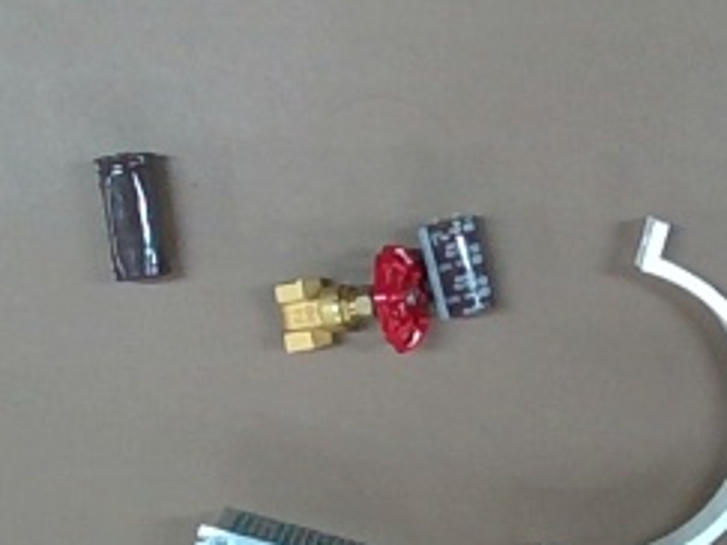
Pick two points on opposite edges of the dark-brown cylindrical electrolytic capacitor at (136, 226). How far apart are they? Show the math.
Real span ≈ 6.2 cm
Endpoints: (129, 152), (142, 280)
Span in pixels = √((142 − 129)² + (280 − 152)²) = 129 px
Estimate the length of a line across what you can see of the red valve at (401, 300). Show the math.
Real span ≈ 5.1 cm
Endpoints: (391, 246), (411, 349)
Span in pixels = √((411 − 391)² + (349 − 246)²) = 105 px
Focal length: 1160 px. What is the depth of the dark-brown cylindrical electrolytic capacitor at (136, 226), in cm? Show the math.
Depth = focal length × real span / span in pixels = 1160 × 6.2 / 129 = 55.8 cm
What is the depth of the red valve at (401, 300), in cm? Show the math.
Depth = focal length × real span / span in pixels = 1160 × 5.1 / 105 = 56.3 cm
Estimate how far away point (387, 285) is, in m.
0.549
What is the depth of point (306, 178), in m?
0.587
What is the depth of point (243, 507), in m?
0.603
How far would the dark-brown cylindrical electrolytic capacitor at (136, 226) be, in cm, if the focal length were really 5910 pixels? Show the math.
Depth = focal length × real span / span in pixels = 5910 × 6.2 / 129 = 284.0 cm
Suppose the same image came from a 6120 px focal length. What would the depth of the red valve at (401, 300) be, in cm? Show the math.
Depth = focal length × real span / span in pixels = 6120 × 5.1 / 105 = 297.3 cm
